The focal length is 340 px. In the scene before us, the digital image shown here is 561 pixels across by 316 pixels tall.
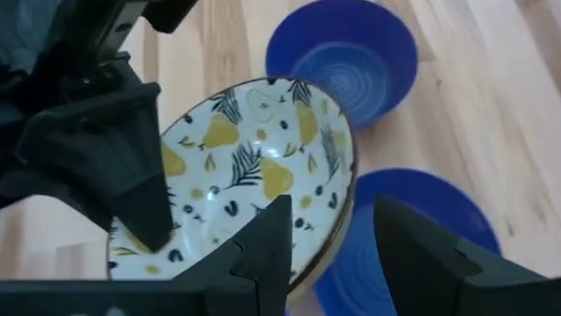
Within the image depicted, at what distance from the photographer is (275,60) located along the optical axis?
11.47 inches

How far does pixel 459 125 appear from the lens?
28.0 centimetres

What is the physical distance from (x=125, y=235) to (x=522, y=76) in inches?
13.02

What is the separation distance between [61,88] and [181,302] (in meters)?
0.134

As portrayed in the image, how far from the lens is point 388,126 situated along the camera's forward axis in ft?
0.945

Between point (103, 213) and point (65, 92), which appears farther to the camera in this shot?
point (103, 213)

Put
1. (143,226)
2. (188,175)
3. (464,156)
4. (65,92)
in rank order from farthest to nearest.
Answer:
(464,156) > (188,175) > (143,226) > (65,92)

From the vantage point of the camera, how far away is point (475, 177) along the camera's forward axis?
26.4 cm

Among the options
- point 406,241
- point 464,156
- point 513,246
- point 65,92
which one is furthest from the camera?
point 464,156

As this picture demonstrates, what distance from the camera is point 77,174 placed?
0.151 m

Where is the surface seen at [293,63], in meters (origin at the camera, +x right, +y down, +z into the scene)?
(0.012, -0.087, 0.311)

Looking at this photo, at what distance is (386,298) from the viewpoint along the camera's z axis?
0.245 m

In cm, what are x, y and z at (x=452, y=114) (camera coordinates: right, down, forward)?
(14.8, -3.7, 28.4)

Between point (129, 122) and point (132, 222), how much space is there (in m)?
0.046

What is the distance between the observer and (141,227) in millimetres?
161

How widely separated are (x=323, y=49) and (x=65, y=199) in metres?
0.242

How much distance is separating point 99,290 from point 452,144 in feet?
0.949

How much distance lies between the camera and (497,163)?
266 millimetres

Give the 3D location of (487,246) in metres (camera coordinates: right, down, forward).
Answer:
(0.132, 0.056, 0.211)

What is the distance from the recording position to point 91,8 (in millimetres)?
117

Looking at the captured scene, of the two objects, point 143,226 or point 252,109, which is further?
point 252,109

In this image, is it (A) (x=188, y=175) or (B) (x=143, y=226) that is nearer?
(B) (x=143, y=226)

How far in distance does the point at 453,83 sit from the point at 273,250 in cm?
28.3
